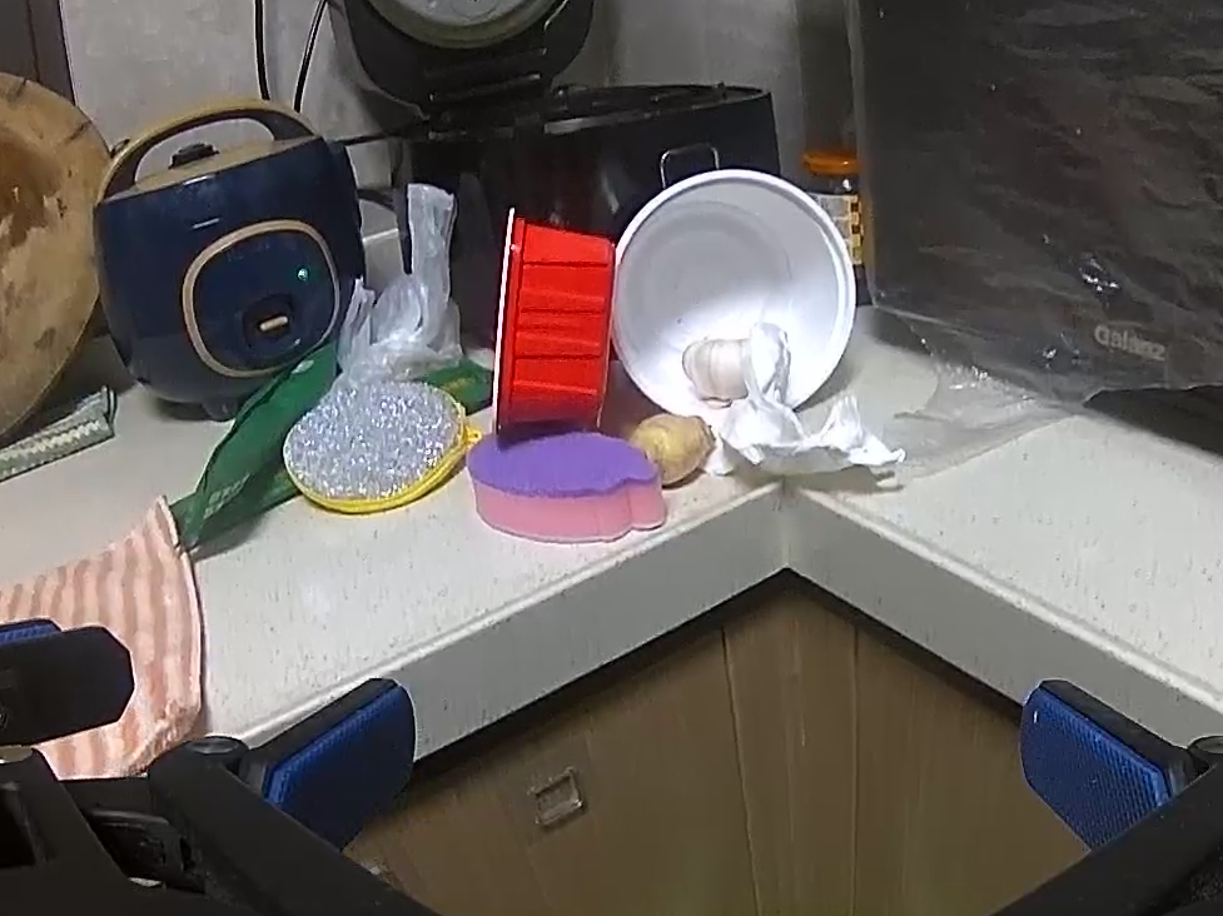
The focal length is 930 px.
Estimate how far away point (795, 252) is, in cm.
54.3
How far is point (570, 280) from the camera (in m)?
0.451
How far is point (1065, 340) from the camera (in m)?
0.497
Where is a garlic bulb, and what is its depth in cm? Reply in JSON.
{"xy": [714, 359], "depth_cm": 54.0}
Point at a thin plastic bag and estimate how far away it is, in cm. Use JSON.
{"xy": [408, 303], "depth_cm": 62.3}
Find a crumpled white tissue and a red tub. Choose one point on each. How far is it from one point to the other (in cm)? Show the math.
Crumpled white tissue: at (790, 426), depth ~ 47.3 cm
Red tub: at (557, 335), depth ~ 45.5 cm
Gap in the image plane ~ 12.5 cm
Depth gap = 47.3 - 45.5 = 1.8 cm
Distance = sqrt(gap in the image plane**2 + depth gap**2) = sqrt(12.5**2 + 1.8**2) = 12.6 cm
